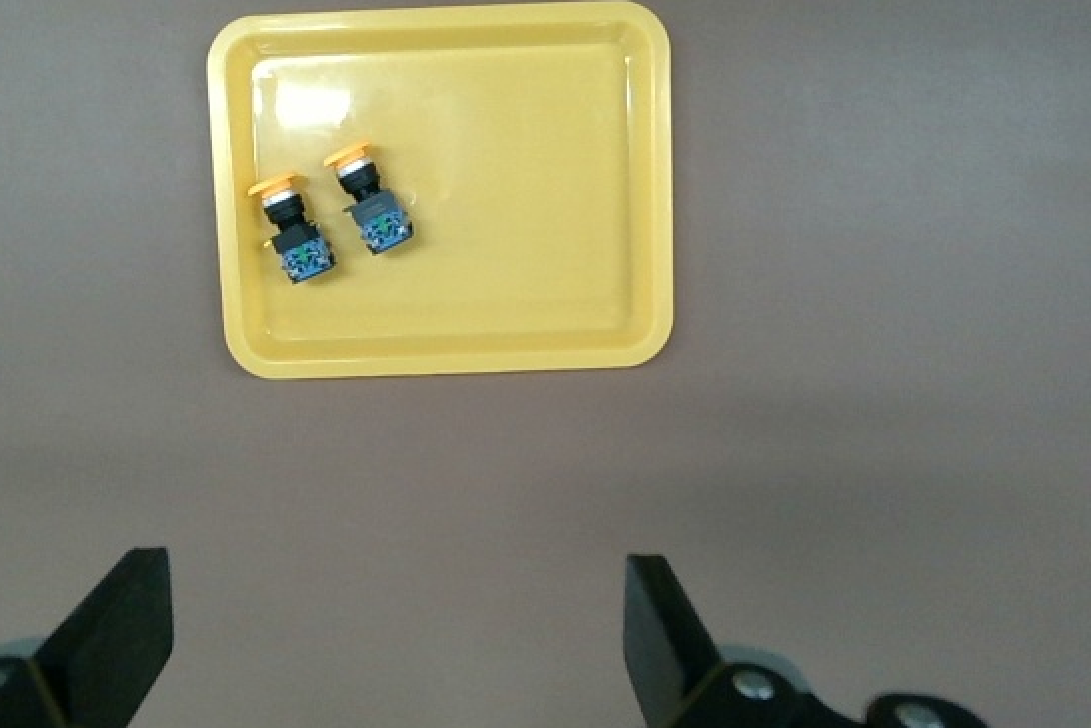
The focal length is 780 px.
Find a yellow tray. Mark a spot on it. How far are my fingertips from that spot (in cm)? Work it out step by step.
Where the fingertips would meet: pixel (405, 570), depth ≈ 16.4 cm
Yellow tray: pixel (516, 121), depth ≈ 58.6 cm
Ahead = object depth − fingertip depth = 58.6 − 16.4 = 42.2 cm
Right of the fingertips ≈ 5.6 cm
Down from the fingertips ≈ -18.7 cm
Distance = √(ahead² + right² + down²) = √(42.2² + 5.6² + (-18.7)²) = 46.5 cm
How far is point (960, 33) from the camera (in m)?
0.573
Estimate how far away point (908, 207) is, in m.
0.586
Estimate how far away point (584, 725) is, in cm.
63.0
